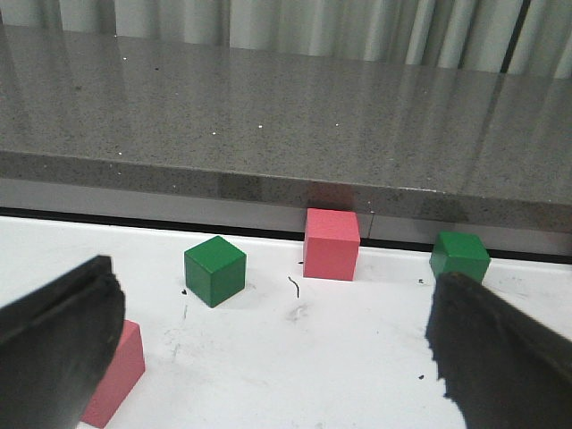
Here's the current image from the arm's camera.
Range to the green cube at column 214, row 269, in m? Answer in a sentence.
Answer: Along the camera's viewing axis, the green cube at column 214, row 269 is 0.448 m out.
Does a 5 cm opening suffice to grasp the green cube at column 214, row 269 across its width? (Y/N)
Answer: N
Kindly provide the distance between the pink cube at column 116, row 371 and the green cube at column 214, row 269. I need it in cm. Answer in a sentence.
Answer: A straight line from the pink cube at column 116, row 371 to the green cube at column 214, row 269 would be 13.2 cm long.
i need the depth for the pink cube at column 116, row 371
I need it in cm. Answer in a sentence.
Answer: The range from the camera to the pink cube at column 116, row 371 is 34.8 cm.
